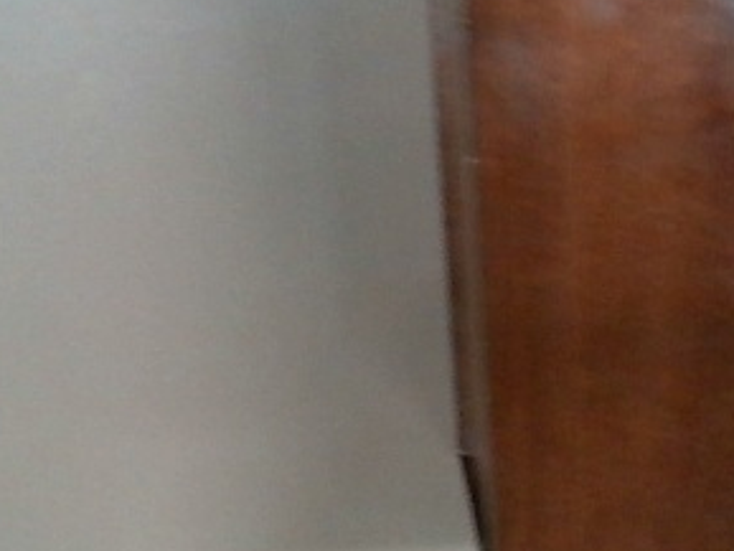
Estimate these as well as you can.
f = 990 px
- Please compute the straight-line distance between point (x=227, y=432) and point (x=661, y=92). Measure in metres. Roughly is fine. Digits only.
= 0.38
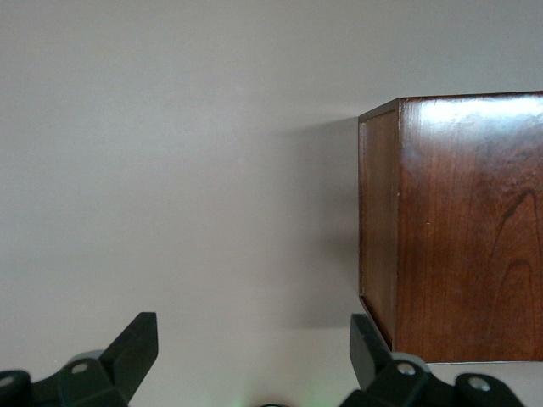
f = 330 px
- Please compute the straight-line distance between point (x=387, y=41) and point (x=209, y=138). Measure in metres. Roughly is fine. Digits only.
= 0.36
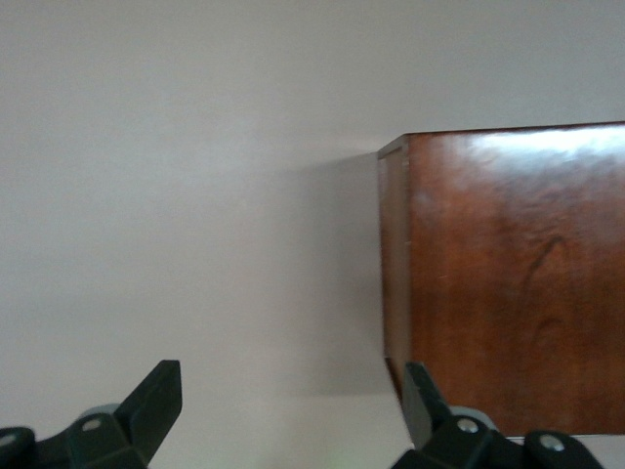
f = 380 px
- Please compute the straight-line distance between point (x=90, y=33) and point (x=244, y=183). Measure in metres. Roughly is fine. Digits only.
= 0.33
